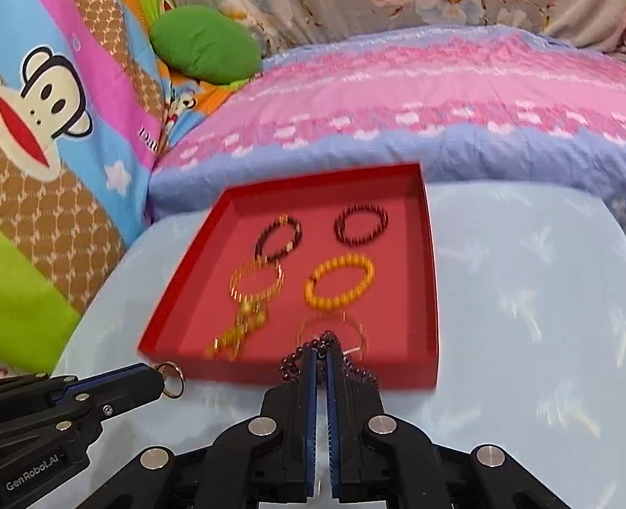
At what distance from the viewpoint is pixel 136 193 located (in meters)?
0.534

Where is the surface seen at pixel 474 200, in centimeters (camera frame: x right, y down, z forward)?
(18.0, -6.2, 35.7)

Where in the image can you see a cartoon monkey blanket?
(35, 103)

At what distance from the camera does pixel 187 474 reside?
6.4cm

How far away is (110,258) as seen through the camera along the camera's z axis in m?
0.463

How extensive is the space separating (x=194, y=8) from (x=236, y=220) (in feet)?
2.678

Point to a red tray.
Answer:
(424, 255)

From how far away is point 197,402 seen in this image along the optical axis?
26.4cm

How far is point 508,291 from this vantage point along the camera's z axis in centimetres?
26.1

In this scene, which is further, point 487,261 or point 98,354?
point 98,354

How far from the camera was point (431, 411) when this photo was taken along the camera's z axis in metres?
0.211

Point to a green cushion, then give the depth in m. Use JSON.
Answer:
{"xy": [206, 43], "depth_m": 0.788}

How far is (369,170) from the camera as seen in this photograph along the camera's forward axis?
374 mm

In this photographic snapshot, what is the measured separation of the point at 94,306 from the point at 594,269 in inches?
23.38

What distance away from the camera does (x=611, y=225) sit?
275 millimetres

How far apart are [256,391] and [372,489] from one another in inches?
8.41

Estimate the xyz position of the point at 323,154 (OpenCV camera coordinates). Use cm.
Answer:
(1.4, -13.7, 46.0)

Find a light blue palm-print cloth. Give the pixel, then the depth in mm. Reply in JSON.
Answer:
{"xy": [545, 344], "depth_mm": 216}

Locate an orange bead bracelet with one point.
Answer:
(340, 283)

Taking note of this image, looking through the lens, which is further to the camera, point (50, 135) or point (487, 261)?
point (50, 135)

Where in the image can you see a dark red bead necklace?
(304, 351)

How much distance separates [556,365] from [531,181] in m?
0.262
